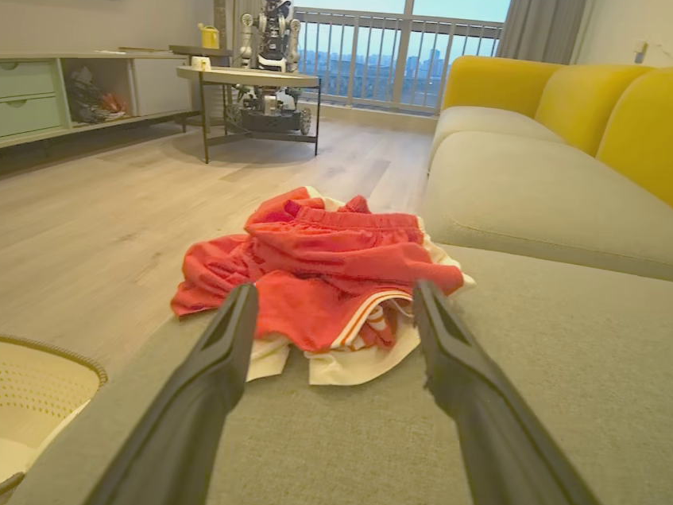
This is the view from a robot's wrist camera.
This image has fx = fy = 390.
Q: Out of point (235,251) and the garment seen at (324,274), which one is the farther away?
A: point (235,251)
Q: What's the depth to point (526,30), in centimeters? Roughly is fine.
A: around 303 centimeters
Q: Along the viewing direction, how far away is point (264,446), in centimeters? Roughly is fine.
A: around 25 centimeters
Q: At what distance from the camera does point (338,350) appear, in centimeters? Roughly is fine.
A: around 29 centimeters
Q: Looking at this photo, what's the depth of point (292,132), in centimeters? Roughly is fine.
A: around 277 centimeters
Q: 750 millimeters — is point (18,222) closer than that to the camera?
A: no
